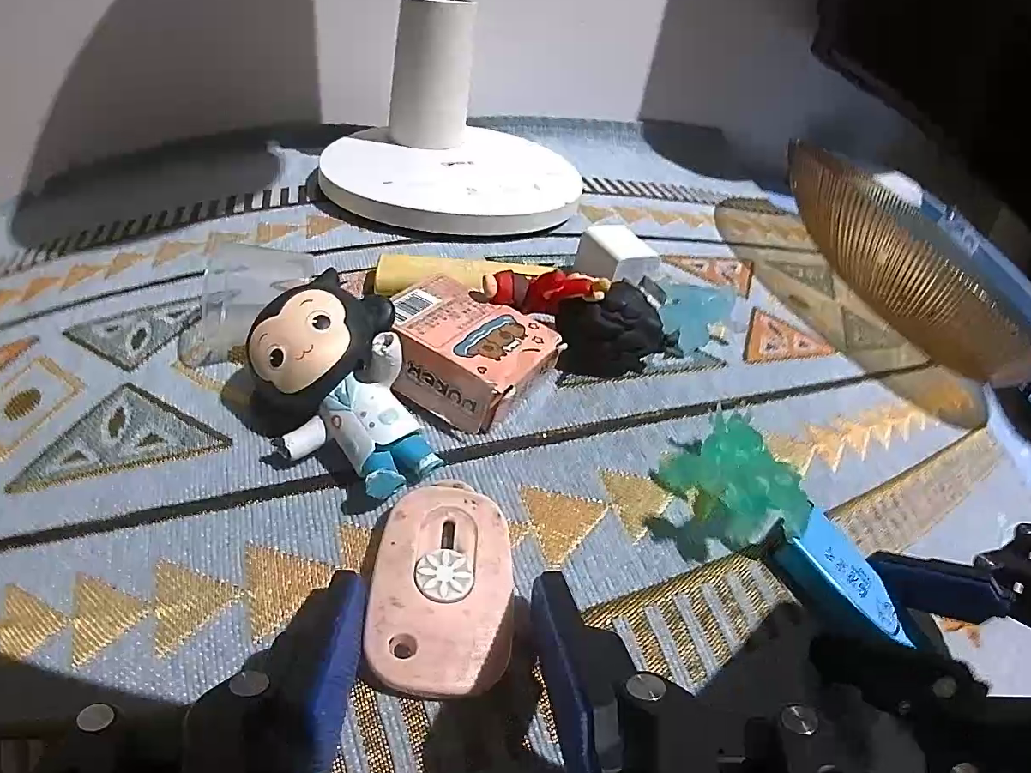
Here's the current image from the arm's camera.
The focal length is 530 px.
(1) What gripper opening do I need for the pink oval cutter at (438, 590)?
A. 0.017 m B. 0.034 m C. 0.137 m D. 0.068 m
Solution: B. 0.034 m
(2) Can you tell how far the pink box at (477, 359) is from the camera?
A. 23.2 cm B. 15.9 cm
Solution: B. 15.9 cm
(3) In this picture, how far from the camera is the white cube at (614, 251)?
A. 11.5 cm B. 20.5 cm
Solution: B. 20.5 cm
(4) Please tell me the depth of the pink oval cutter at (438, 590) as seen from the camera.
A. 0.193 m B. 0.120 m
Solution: B. 0.120 m
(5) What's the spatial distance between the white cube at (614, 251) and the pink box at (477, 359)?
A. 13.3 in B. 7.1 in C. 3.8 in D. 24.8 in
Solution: C. 3.8 in
